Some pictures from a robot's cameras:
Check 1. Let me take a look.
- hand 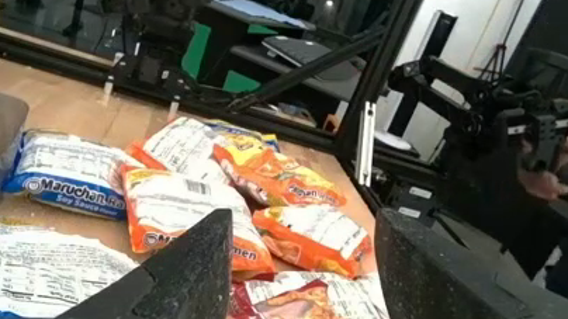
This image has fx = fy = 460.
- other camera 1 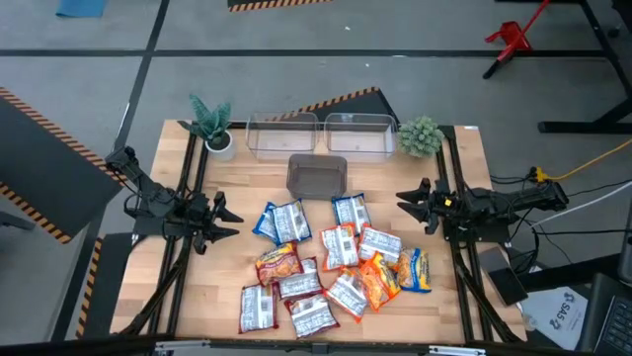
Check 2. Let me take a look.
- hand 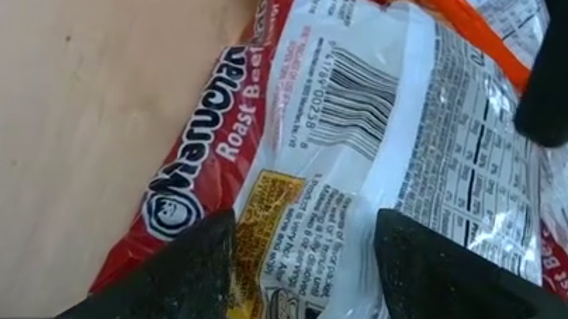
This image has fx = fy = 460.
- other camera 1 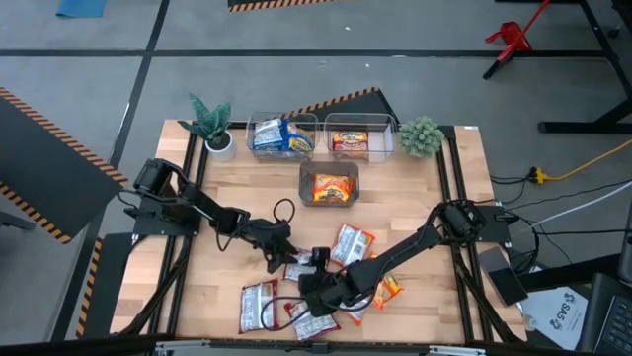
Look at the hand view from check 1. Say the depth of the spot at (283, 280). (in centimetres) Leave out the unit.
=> 35.5
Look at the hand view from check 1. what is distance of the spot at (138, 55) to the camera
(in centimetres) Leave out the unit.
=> 72.3
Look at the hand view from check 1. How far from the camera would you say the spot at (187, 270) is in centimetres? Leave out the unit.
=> 7.3
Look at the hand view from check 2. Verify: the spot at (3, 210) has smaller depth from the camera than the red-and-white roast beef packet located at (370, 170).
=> Yes
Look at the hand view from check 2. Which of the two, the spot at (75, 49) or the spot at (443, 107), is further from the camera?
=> spot at (443, 107)
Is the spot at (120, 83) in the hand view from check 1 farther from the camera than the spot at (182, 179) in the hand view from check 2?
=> Yes
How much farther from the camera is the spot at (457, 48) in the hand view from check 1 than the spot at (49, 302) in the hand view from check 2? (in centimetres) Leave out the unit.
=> 307.1
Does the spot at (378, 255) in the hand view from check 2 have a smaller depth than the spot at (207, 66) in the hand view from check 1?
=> Yes
